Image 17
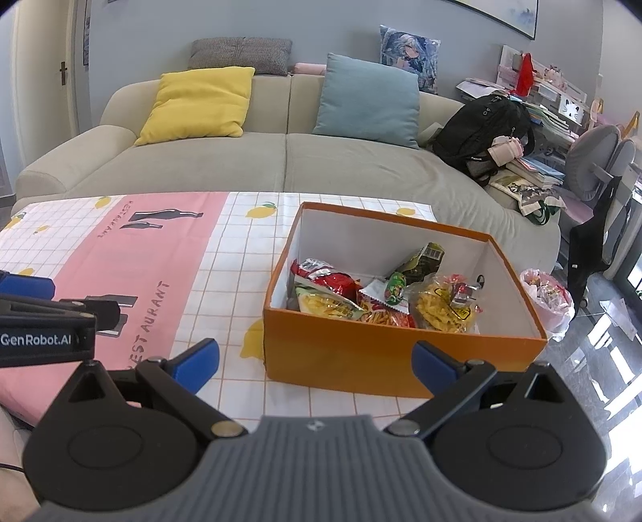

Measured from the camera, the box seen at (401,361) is 10.5 inches away.
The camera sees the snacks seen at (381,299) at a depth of 13.6 inches.
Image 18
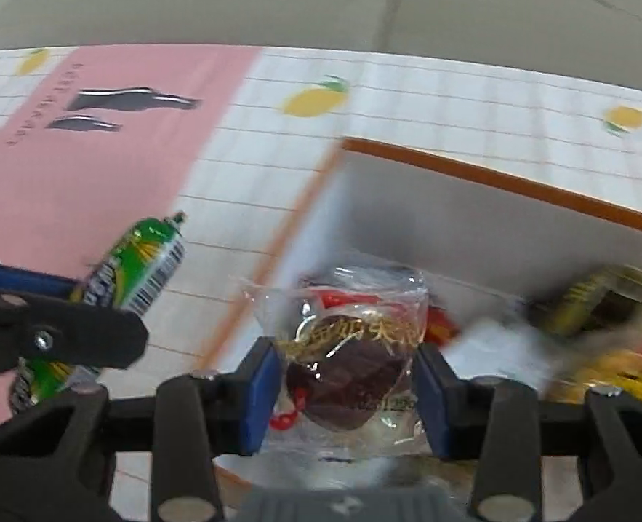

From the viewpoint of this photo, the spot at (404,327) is 5.4 inches away.
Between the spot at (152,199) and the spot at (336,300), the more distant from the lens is the spot at (152,199).
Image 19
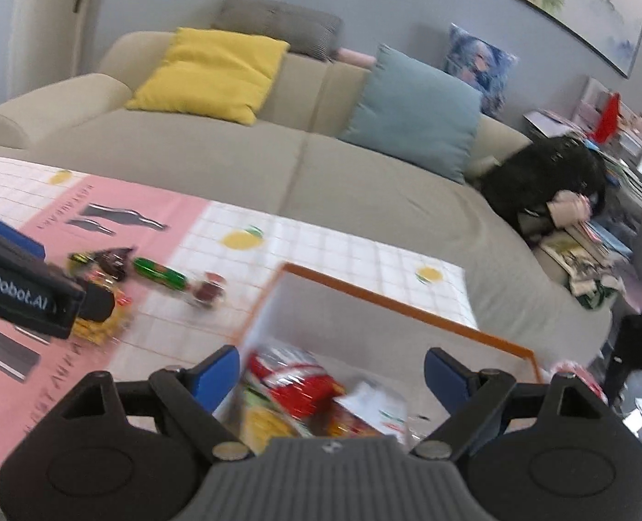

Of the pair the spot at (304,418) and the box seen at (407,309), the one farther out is the box seen at (407,309).
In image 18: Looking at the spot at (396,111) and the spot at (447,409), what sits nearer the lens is the spot at (447,409).
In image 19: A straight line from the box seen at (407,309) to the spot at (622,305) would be 41.4 inches long.
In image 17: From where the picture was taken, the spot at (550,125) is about 32.9 inches away.
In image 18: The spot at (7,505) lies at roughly 2.2 inches from the camera.
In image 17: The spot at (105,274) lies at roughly 16.4 inches from the camera.
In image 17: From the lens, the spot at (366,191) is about 30.0 inches away.
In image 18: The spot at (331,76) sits 22.3 inches from the camera.
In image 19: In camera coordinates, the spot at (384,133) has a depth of 42.4 inches.
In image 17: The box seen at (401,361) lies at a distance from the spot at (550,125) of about 48.9 inches.
